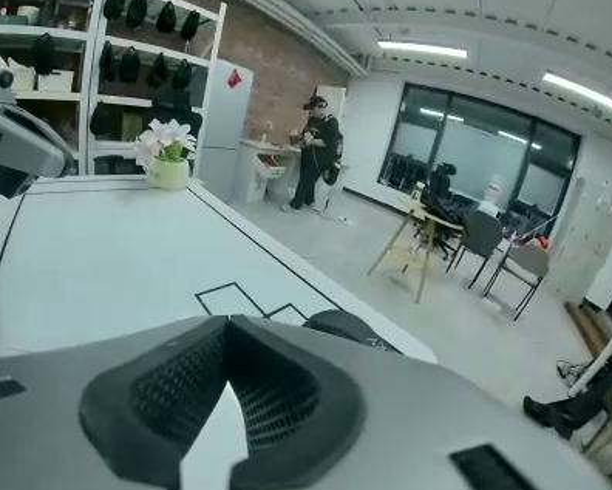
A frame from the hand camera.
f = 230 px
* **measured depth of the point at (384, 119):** 459 centimetres.
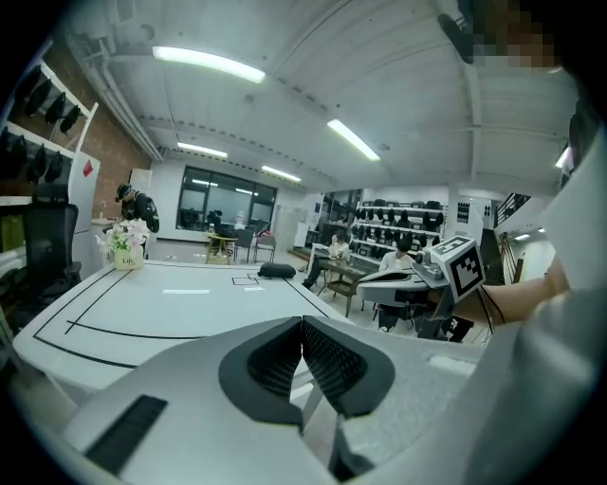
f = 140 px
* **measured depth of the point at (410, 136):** 162 centimetres.
